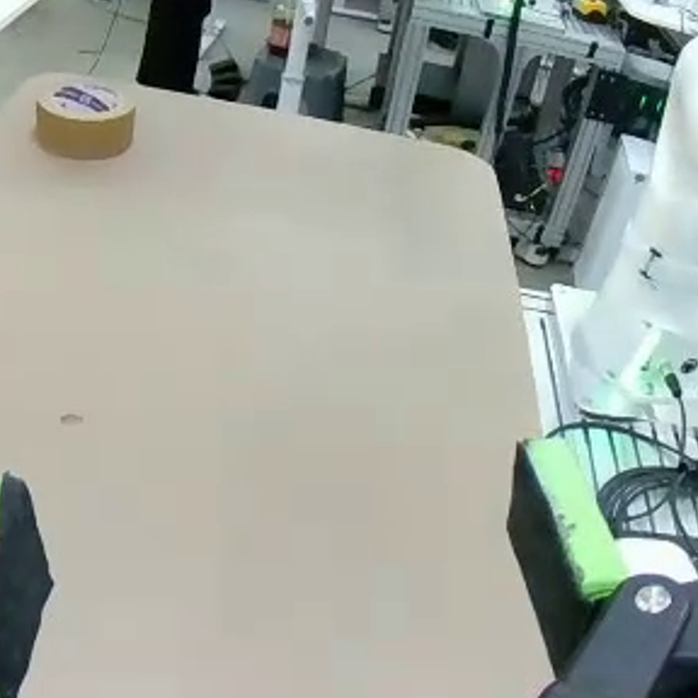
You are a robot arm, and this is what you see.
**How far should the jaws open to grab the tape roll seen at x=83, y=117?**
Maybe 4.1 in.

